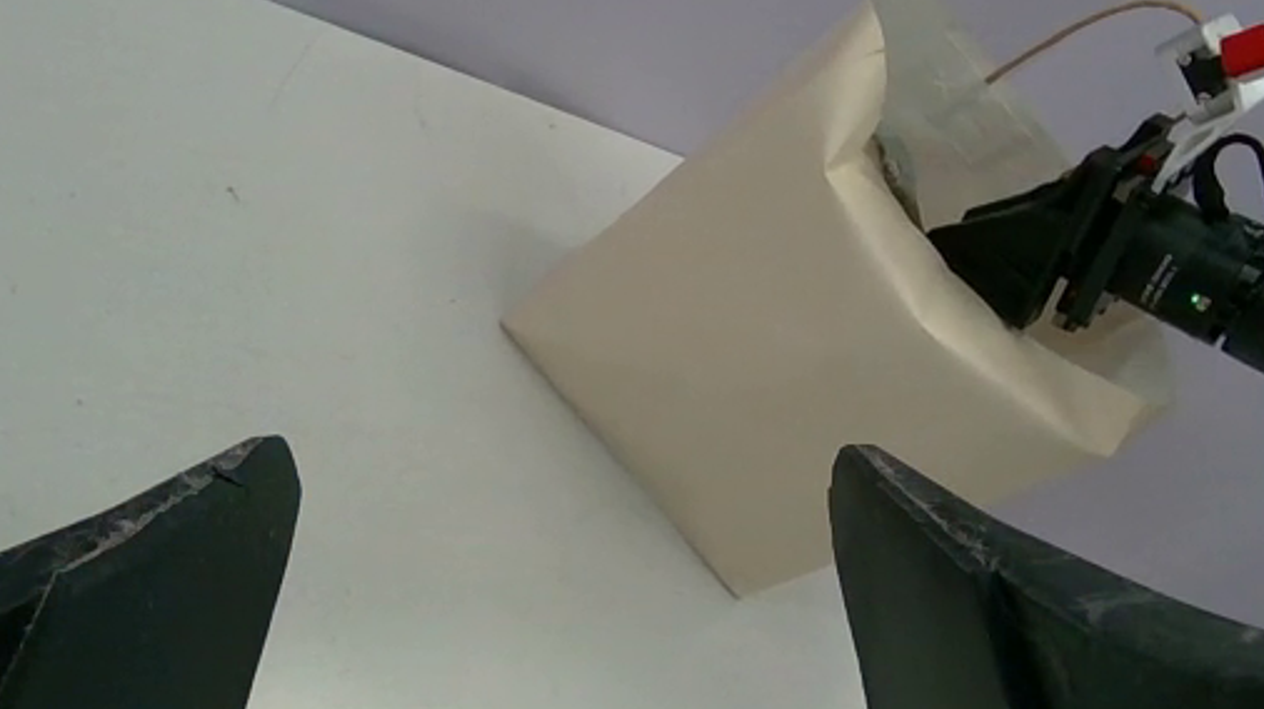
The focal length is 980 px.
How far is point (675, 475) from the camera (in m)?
0.65
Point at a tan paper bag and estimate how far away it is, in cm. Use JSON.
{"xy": [765, 320], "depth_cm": 55.5}
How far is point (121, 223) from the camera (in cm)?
51.9
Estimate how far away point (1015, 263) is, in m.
0.51
